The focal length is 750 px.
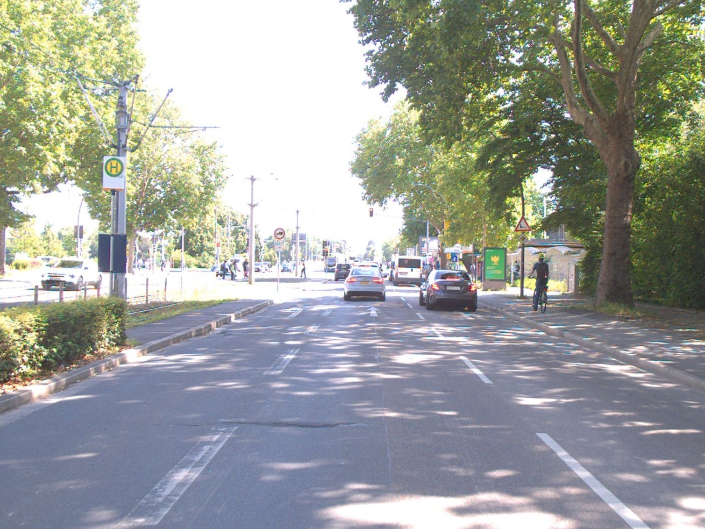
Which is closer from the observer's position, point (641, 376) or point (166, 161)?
point (641, 376)

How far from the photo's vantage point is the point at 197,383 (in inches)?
390

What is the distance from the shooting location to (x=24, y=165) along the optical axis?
1598 inches

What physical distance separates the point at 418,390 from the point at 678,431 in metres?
3.14

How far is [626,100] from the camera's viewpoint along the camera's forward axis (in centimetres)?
2245

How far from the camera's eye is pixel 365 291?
3156cm

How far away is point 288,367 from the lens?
11395 millimetres

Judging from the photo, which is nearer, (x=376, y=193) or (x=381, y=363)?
(x=381, y=363)

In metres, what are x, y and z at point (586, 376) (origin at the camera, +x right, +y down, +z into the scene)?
(3.49, 1.59, 11.14)

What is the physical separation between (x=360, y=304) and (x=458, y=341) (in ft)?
44.3

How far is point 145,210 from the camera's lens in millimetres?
77244

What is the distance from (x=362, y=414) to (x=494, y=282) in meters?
38.0

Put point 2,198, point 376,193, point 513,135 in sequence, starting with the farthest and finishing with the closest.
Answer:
point 376,193 → point 2,198 → point 513,135

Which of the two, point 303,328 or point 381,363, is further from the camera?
point 303,328

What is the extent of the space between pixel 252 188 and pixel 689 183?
111 feet

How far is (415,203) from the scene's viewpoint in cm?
6700

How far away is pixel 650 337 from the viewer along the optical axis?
52.6 feet

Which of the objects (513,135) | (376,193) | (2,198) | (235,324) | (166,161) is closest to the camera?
(235,324)

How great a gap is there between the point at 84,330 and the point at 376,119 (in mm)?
59745

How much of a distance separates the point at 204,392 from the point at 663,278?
21.9 metres

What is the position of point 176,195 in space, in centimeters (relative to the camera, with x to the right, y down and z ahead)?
(-1723, -645, 7476)

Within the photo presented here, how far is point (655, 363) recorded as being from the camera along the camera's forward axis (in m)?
12.2

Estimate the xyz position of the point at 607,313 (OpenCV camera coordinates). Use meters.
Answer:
(7.19, 1.32, 21.08)
